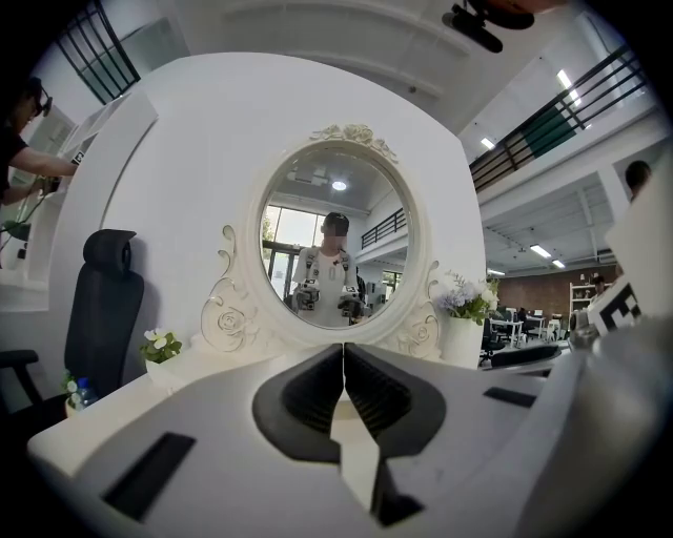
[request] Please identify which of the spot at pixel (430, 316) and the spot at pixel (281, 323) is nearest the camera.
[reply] The spot at pixel (281, 323).
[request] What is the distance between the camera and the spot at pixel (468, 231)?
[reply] Approx. 22.0 inches.
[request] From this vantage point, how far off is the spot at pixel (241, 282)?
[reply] Approx. 13.2 inches.
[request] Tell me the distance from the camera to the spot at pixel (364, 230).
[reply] Approx. 18.4 inches.
